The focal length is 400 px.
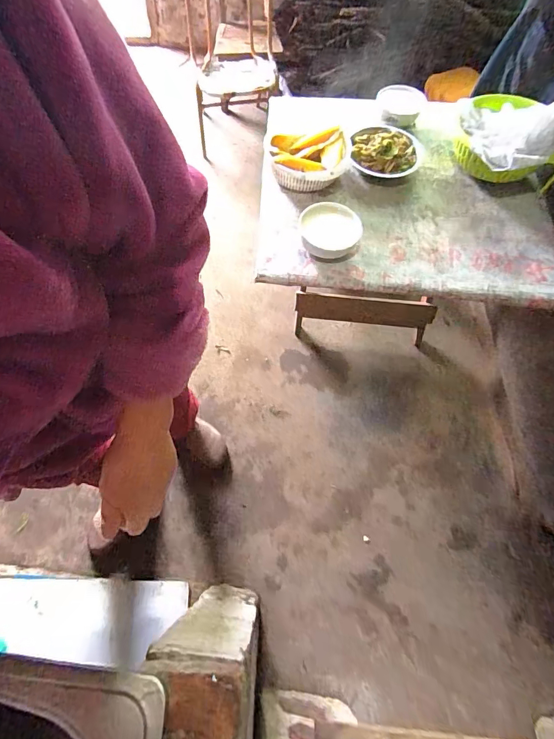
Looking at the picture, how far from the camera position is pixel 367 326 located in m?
1.361

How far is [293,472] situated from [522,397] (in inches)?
24.64

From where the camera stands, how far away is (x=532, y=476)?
126.5 cm

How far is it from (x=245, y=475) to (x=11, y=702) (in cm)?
79.7

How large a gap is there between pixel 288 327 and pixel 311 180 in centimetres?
55.2

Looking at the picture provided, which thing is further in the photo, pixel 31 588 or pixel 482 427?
pixel 482 427

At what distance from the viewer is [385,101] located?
3.356 feet

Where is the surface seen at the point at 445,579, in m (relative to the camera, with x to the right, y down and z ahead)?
(0.416, 0.512, 1.208)

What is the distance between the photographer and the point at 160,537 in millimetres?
1121

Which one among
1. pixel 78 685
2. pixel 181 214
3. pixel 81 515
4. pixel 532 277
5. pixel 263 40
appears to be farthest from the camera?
pixel 263 40

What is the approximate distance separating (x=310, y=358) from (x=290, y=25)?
1538mm

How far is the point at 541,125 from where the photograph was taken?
2.793 ft

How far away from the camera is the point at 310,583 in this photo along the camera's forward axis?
113.9 centimetres

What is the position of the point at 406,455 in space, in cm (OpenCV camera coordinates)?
(36.3, 22.6, 128.6)

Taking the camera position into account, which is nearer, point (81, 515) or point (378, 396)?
point (81, 515)

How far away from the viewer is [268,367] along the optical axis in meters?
1.328

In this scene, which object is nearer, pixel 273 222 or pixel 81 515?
pixel 273 222

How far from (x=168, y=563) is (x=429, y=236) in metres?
1.016

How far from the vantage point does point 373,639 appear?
3.641ft

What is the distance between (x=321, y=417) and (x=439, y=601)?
51.5cm

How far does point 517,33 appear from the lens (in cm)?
110.8

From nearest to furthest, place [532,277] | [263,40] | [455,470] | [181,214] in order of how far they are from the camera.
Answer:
[181,214] → [532,277] → [455,470] → [263,40]

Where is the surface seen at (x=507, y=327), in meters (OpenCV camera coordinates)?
(0.699, -0.155, 1.328)
